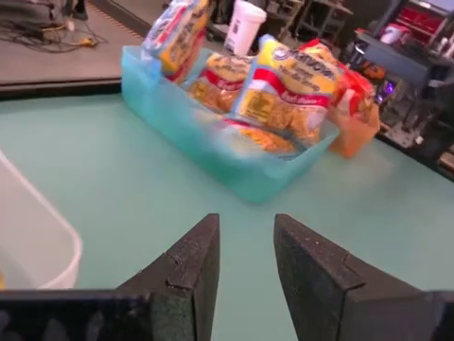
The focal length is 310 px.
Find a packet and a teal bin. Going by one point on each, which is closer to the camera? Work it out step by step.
Packet: pixel (284, 100), depth ~ 38.9 cm
Teal bin: pixel (253, 173), depth ~ 31.9 cm
Comparison: 31.9 < 38.9
Closer to the camera: teal bin
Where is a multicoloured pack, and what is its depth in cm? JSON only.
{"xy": [172, 43], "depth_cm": 33.3}
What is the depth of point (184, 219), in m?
0.286
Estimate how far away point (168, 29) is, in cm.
33.1
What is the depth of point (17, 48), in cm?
220.3
